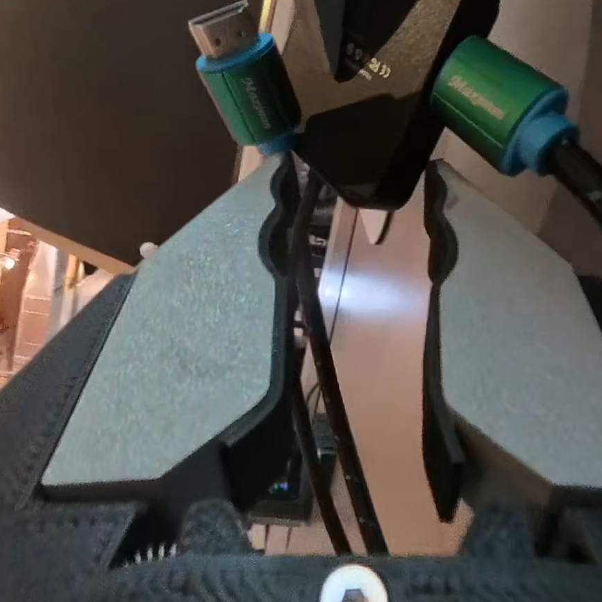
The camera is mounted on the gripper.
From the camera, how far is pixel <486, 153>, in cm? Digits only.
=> 10.8
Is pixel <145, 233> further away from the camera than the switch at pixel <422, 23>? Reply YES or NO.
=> YES.
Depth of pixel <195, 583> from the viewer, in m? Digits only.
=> 0.057
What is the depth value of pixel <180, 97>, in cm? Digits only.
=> 32.9
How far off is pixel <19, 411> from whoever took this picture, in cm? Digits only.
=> 7.9
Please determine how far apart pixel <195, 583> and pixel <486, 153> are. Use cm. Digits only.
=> 8.9
